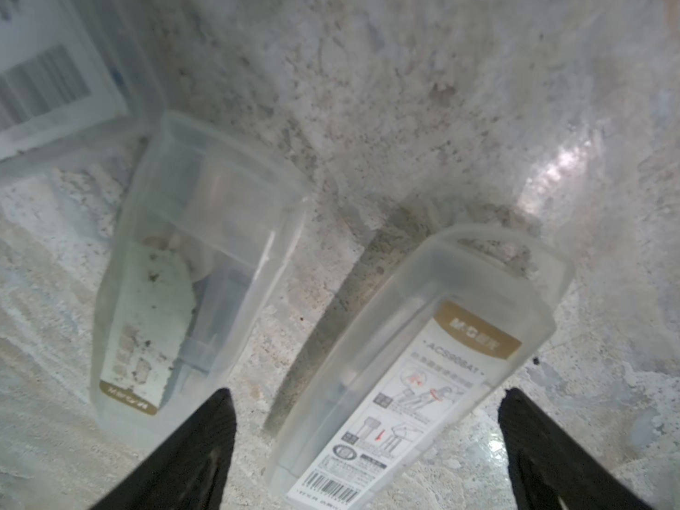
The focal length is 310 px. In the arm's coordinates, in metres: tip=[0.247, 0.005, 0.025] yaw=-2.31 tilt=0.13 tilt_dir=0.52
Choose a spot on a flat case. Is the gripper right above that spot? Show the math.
Flat case: pixel (5, 75)
Spot straight below the gripper: (363, 400)
Offset right in the picture: about -0.082 m
Offset up in the picture: about 0.086 m
Picture right, in the arm's axes = (cos(yaw), sin(yaw)) = (cos(-2.31), sin(-2.31)) = (-0.674, -0.739)
Picture up, in the arm's axes = (-sin(yaw), cos(yaw)) = (0.739, -0.674)
Move = offset right * picture right + offset up * picture up = -0.082 * (-0.674, -0.739) + 0.086 * (0.739, -0.674) = (0.119, 0.003) m
Target = tip + move = (0.247, 0.005) + (0.119, 0.003) = (0.366, 0.008) m
Length of the move = sqrt(0.119^2 + 0.003^2) = 0.119 m
Lined up (within 0.02 m)? 0.119 >= 0.02, so no
